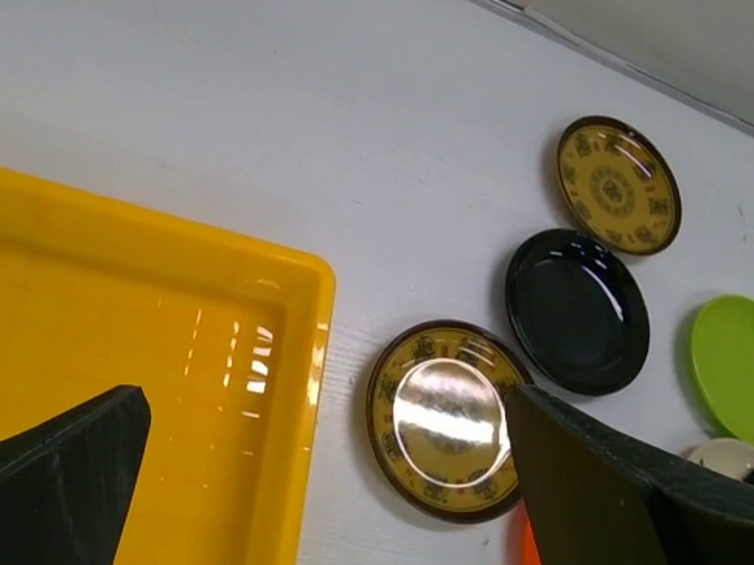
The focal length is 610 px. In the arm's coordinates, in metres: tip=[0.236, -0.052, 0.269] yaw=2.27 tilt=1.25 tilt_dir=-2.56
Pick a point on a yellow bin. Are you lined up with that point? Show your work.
Yellow bin: pixel (10, 294)
Spot straight below the gripper: (200, 488)
Gap right in the picture ≈ -0.126 m
Gap up in the picture ≈ 0.114 m
Picture right, in the arm's axes = (cos(yaw), sin(yaw)) = (cos(2.27), sin(2.27)) = (-0.644, 0.765)
Picture up, in the arm's axes = (-sin(yaw), cos(yaw)) = (-0.765, -0.644)
Move = gap right × picture right + gap up × picture up = -0.126 × (-0.644, 0.765) + 0.114 × (-0.765, -0.644) = (-0.006, -0.170) m
New position = tip + move = (0.236, -0.052) + (-0.006, -0.170) = (0.230, -0.222) m
Distance to move = √((-0.006)² + (-0.170)²) = 0.170 m
Lined up (within 0.02 m)? 0.170 ≥ 0.02, so no
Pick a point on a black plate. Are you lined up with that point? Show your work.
Black plate: pixel (577, 310)
Spot straight below the gripper: (200, 488)
Gap right in the picture ≈ 0.311 m
Gap up in the picture ≈ 0.157 m
Picture right, in the arm's axes = (cos(yaw), sin(yaw)) = (cos(2.27), sin(2.27)) = (-0.644, 0.765)
Picture up, in the arm's axes = (-sin(yaw), cos(yaw)) = (-0.765, -0.644)
Move = gap right × picture right + gap up × picture up = 0.311 × (-0.644, 0.765) + 0.157 × (-0.765, -0.644) = (-0.320, 0.137) m
New position = tip + move = (0.236, -0.052) + (-0.320, 0.137) = (-0.084, 0.085) m
Distance to move = √((-0.320)² + 0.137²) = 0.348 m
Lined up (within 0.02 m)? 0.348 ≥ 0.02, so no
